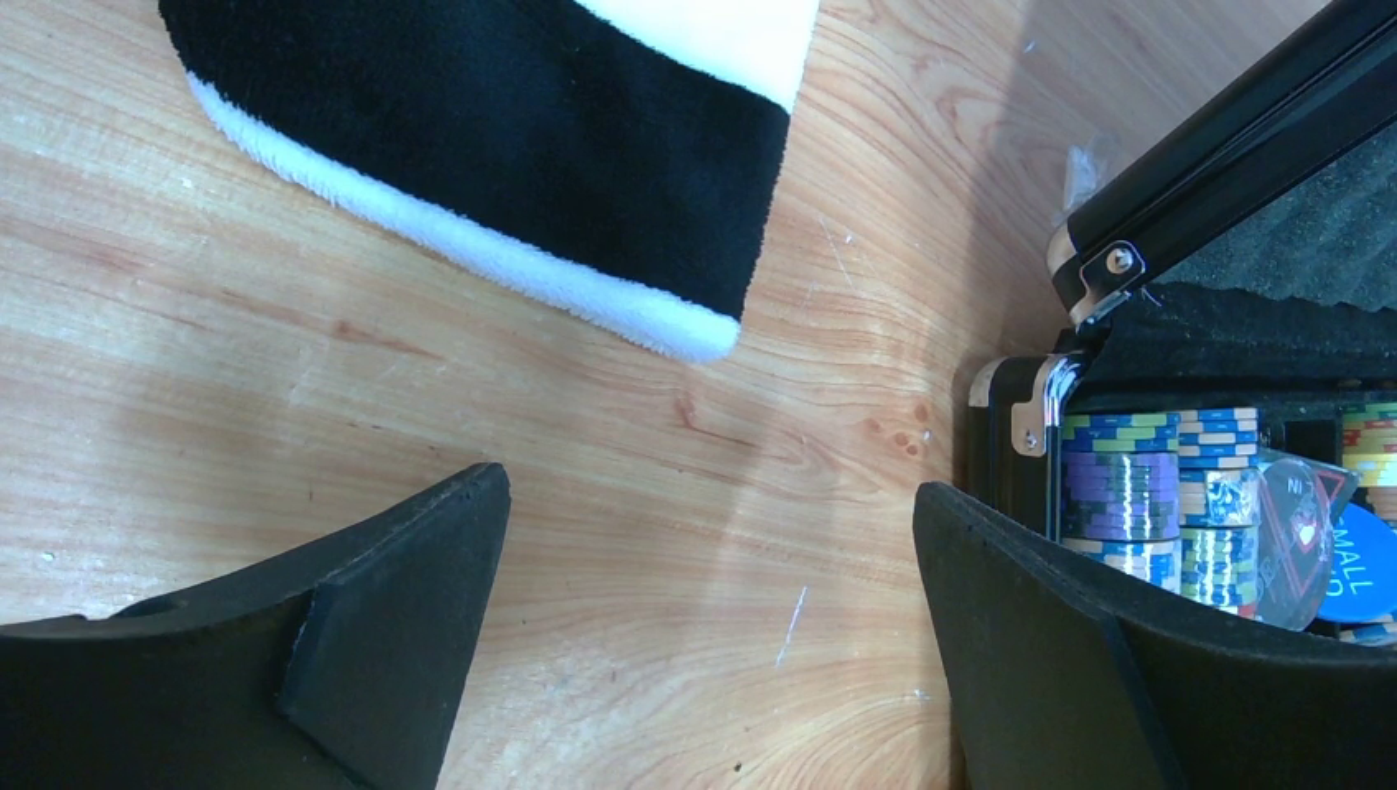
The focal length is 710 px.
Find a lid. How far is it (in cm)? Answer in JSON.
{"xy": [1307, 106], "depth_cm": 13.5}
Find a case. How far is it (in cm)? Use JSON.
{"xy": [1224, 270], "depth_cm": 20.4}
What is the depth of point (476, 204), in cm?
13.8
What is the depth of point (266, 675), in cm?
7.1
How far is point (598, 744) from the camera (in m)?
0.16
